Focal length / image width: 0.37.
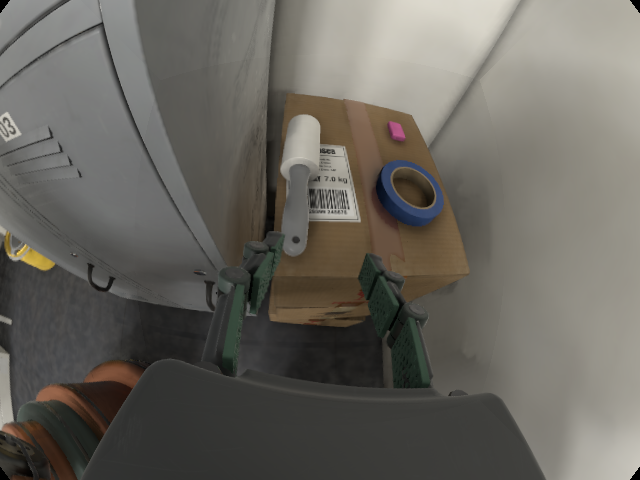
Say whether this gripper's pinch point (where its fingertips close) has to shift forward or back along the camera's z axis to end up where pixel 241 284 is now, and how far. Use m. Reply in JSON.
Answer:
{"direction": "back", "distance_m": 0.066}

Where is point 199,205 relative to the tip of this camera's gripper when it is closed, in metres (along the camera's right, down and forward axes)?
(-0.104, -0.049, 0.011)

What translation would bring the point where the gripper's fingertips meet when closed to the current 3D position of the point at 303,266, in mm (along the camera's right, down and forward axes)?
(-22, 11, 111)

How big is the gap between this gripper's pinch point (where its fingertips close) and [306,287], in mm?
155

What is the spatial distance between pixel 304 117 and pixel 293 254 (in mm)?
213

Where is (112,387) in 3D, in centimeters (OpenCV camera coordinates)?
(-60.2, 42.8, 39.7)

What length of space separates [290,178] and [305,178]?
0.02 metres

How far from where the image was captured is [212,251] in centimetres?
25.8

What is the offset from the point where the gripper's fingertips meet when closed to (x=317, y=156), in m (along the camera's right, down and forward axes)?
(-0.006, -0.133, 0.137)

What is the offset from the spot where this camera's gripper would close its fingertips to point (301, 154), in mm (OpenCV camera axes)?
(-26, -129, 118)

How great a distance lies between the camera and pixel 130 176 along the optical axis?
0.431ft

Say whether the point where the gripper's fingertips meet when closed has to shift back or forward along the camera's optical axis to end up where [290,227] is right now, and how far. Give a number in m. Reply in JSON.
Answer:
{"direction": "forward", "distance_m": 0.088}

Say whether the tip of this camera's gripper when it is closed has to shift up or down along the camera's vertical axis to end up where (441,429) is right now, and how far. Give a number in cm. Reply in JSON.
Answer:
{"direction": "down", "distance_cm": 1.9}

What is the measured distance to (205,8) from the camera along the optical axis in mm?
91

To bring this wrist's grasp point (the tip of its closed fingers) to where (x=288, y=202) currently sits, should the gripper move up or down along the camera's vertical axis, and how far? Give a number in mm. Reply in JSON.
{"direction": "up", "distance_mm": 64}

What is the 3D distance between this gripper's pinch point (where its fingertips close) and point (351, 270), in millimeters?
126

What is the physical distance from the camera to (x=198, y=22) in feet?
0.30

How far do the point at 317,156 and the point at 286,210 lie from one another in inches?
3.71

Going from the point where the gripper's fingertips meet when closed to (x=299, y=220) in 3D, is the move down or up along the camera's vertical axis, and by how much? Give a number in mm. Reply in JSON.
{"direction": "up", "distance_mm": 42}

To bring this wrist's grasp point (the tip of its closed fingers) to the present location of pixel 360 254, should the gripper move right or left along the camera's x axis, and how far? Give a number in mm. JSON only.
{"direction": "right", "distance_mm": 50}
